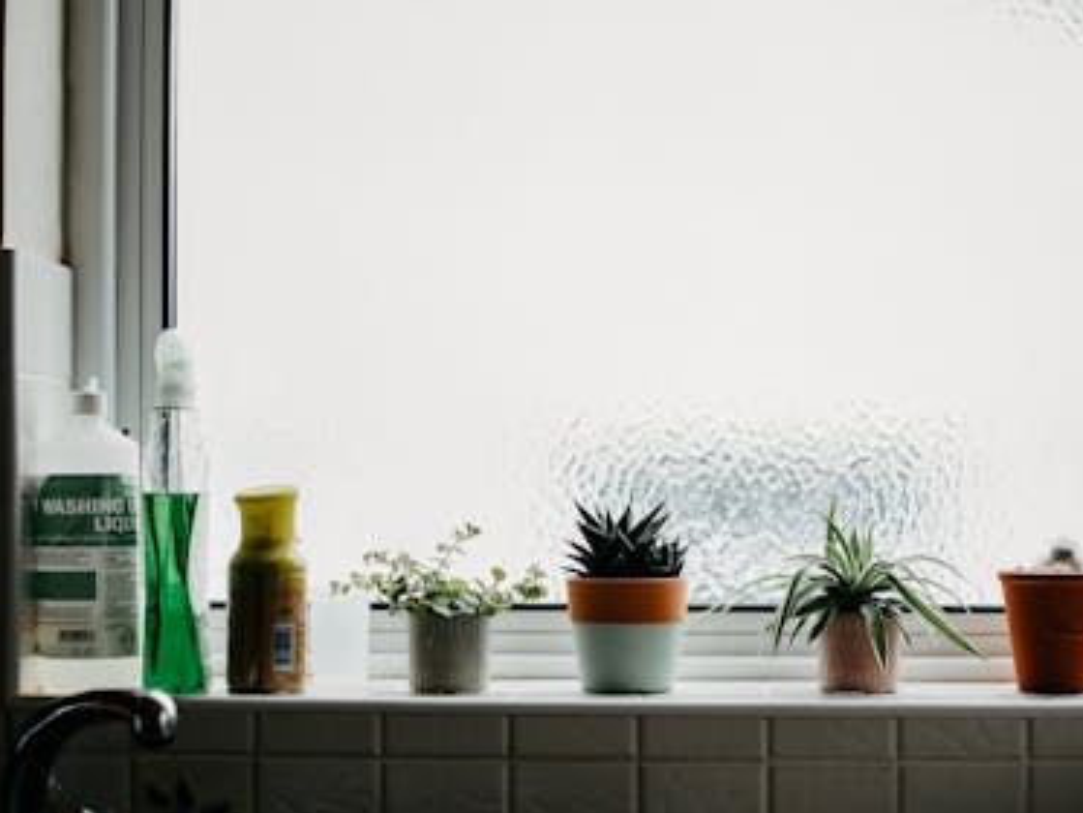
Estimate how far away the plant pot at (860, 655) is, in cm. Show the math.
Edges: (818, 652), (899, 652)
True size ≈ 7.8 cm
Size in pixels = 899 - 818 = 81 px
Focal length ≈ 1520 px
Depth = focal length * true size / size in pixels = 1520 * 7.8 / 81 = 146.4 cm
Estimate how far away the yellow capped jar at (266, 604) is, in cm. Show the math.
Edges: (266, 487), (266, 695)
True size ≈ 19.4 cm
Size in pixels = 695 - 487 = 208 px
Depth = focal length * true size / size in pixels = 1520 * 19.4 / 208 = 141.8 cm
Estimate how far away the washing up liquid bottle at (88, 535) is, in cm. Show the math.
Edges: (82, 385), (80, 691)
True size ≈ 28.4 cm
Size in pixels = sqrt((82 - 80)^2 + (691 - 385)^2) = 306 px
Depth = focal length * true size / size in pixels = 1520 * 28.4 / 306 = 141.1 cm
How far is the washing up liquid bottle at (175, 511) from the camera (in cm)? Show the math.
Edges: (172, 327), (177, 695)
True size ≈ 35.5 cm
Size in pixels = sqrt((177 - 172)^2 + (695 - 327)^2) = 368 px
Depth = focal length * true size / size in pixels = 1520 * 35.5 / 368 = 146.6 cm
